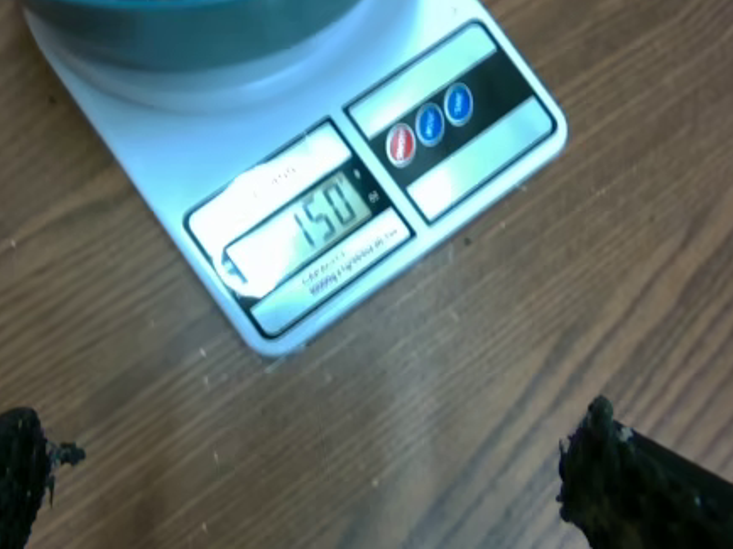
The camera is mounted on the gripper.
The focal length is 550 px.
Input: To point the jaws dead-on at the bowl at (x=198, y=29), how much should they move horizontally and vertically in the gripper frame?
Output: 30 millimetres to the left / 61 millimetres up
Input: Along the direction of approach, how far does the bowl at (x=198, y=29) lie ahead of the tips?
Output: 79 millimetres
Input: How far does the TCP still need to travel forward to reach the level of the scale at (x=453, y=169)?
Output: 130 millimetres
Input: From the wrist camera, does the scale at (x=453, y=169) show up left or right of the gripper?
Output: right
